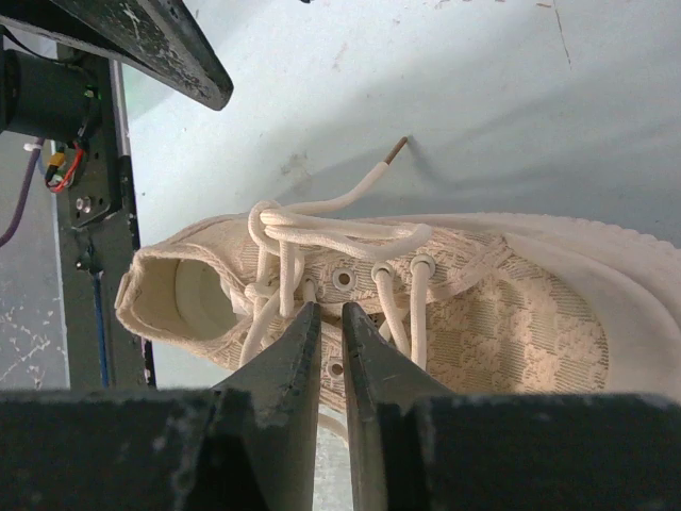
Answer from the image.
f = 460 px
1. are my fingertips left of the thin dark scratch seen at (570,63)? Reply YES or NO.
YES
2. Suppose the gripper extends 1.5 in forward. Do the fingertips end up short of the point level with the thin dark scratch seen at (570,63)? Reply YES or NO.
YES
3. As seen in the frame, on which horizontal side of the shoe seen at (526,302) are the fingertips?
Left
4. On the screen, which way vertically is the shoe seen at (526,302) from the thin dark scratch seen at (570,63)? Up or down?
Down
